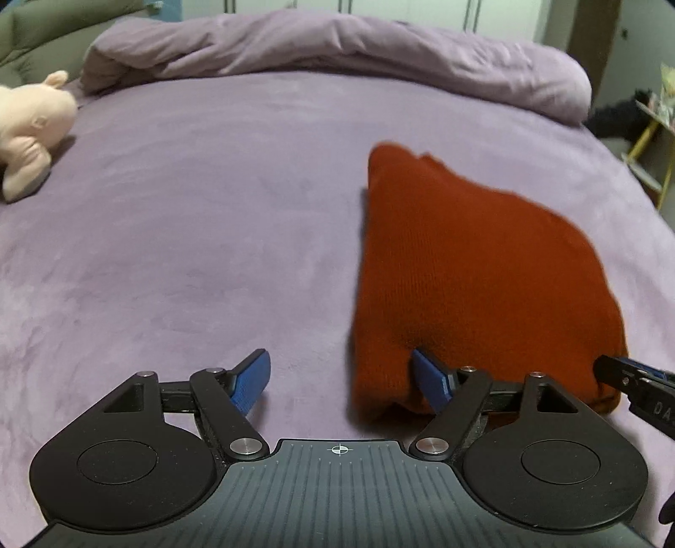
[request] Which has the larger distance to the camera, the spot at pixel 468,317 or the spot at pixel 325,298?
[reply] spot at pixel 325,298
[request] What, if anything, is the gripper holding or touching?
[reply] The gripper's right finger appears to be touching the rust-coloured knitted item.
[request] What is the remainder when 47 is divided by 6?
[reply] The remainder is 5.
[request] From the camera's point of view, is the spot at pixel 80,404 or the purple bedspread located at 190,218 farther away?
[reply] purple bedspread located at 190,218
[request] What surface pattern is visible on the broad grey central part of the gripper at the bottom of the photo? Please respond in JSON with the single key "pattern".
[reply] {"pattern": "parallel ridges"}
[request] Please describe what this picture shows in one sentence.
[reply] The picture shows a black and grey gripper with blue-tipped fingers above a lavender bed, on which a rust-coloured knitted item lies, with a pale plush toy at the left and a rolled cover at the far end.
